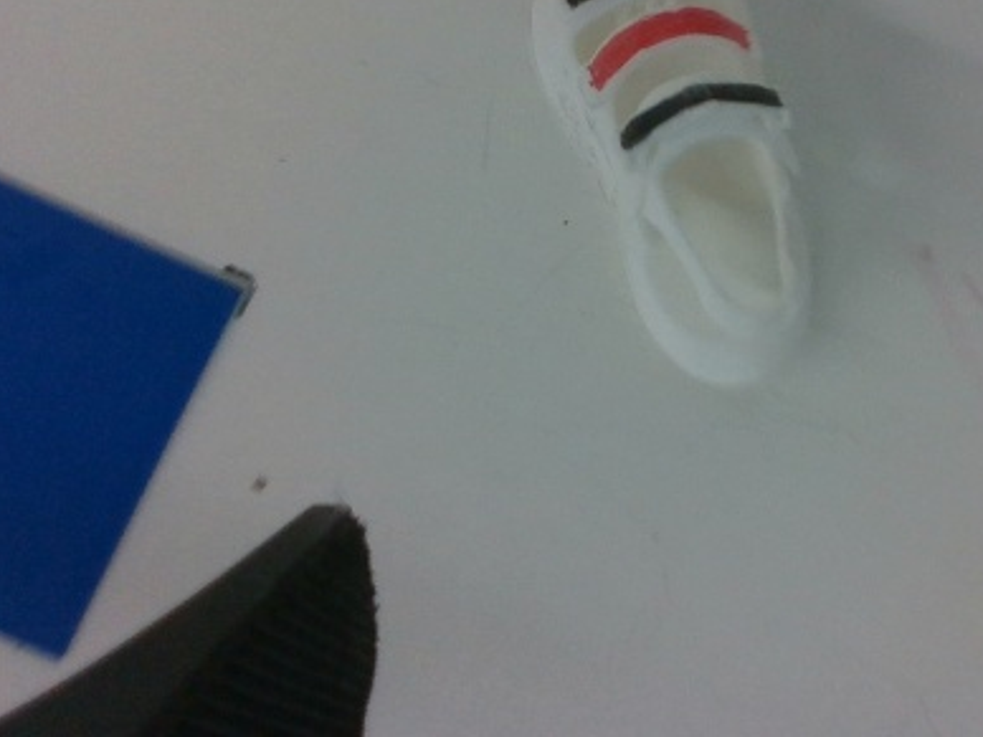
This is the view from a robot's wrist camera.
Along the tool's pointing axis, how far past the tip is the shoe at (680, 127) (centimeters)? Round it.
Around 18 centimeters.
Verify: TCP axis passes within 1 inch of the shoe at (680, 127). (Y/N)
Y.
